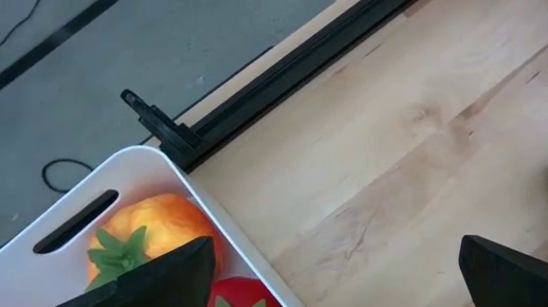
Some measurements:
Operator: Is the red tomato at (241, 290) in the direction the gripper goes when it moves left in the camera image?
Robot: yes
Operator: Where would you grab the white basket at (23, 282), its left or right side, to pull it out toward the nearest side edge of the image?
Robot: left
